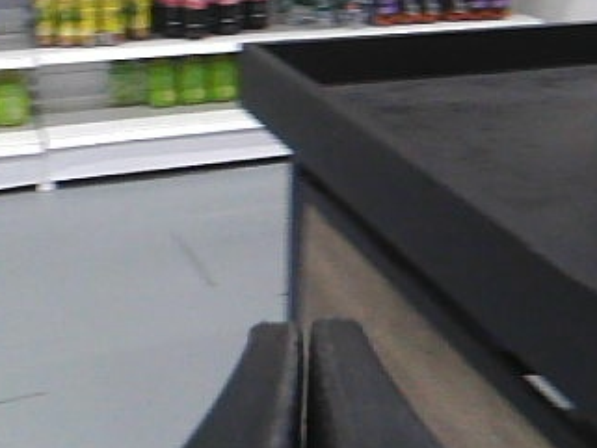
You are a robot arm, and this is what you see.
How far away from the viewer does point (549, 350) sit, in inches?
About 27.4 in from the camera.
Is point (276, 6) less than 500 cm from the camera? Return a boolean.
true
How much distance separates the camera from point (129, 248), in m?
Looks like 2.512 m.
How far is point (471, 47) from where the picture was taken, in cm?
149.4 cm, roughly.
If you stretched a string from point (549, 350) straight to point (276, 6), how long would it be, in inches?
About 107.1 in.
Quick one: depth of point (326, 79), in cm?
Point (326, 79) sits about 141.3 cm away.
